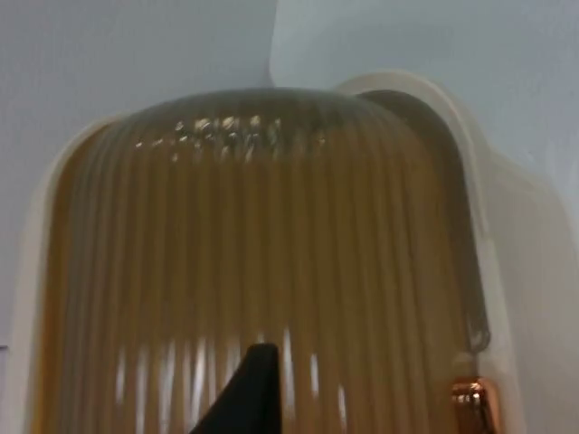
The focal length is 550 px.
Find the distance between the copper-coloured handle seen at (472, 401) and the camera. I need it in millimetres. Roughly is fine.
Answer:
~192 millimeters.
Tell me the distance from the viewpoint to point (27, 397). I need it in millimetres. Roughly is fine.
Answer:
~211 millimeters.
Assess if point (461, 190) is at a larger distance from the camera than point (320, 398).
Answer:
Yes.
